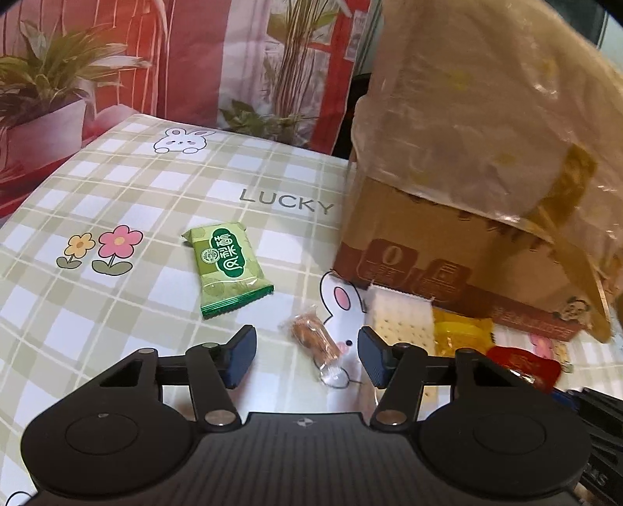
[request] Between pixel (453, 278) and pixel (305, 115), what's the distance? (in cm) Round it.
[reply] 63 centimeters
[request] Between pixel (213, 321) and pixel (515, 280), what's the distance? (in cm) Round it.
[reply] 22 centimeters
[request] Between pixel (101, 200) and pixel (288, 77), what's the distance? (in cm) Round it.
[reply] 51 centimeters
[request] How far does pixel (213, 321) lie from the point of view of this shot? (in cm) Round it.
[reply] 18 centimeters
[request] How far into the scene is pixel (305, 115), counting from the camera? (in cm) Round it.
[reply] 68 centimeters
